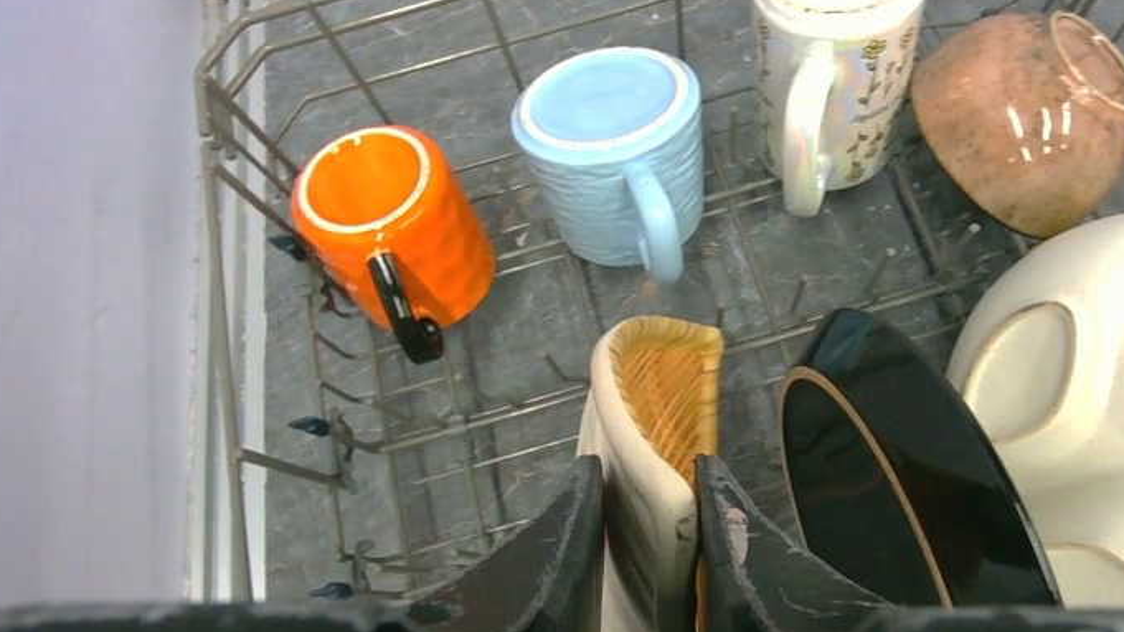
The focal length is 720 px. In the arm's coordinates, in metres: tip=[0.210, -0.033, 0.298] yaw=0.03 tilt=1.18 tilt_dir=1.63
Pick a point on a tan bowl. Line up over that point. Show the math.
Tan bowl: pixel (1025, 88)
Spot straight below the gripper: (650, 467)
Gap right in the picture ≈ 0.172 m
Gap up in the picture ≈ 0.210 m
Picture right, in the arm's axes = (cos(yaw), sin(yaw)) = (cos(0.03), sin(0.03)) = (1.000, 0.030)
Picture up, in the arm's axes = (-sin(yaw), cos(yaw)) = (-0.030, 1.000)
Move = gap right · picture right + gap up · picture up = 0.172 · (1.000, 0.030) + 0.210 · (-0.030, 1.000) = (0.166, 0.215) m
Target = tip + move = (0.210, -0.033) + (0.166, 0.215) = (0.376, 0.182) m
Distance to move = √(0.166² + 0.215²) = 0.272 m
Lined up already (within 0.02 m)? 0.272 ≥ 0.02, so no
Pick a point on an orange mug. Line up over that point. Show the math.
Orange mug: pixel (388, 226)
Spot straight below the gripper: (650, 467)
Gap right in the picture ≈ -0.141 m
Gap up in the picture ≈ 0.149 m
Picture right, in the arm's axes = (cos(yaw), sin(yaw)) = (cos(0.03), sin(0.03)) = (1.000, 0.030)
Picture up, in the arm's axes = (-sin(yaw), cos(yaw)) = (-0.030, 1.000)
Move = gap right · picture right + gap up · picture up = -0.141 · (1.000, 0.030) + 0.149 · (-0.030, 1.000) = (-0.145, 0.145) m
Target = tip + move = (0.210, -0.033) + (-0.145, 0.145) = (0.065, 0.112) m
Distance to move = √((-0.145)² + 0.145²) = 0.205 m
Lined up already (within 0.02 m)? 0.205 ≥ 0.02, so no
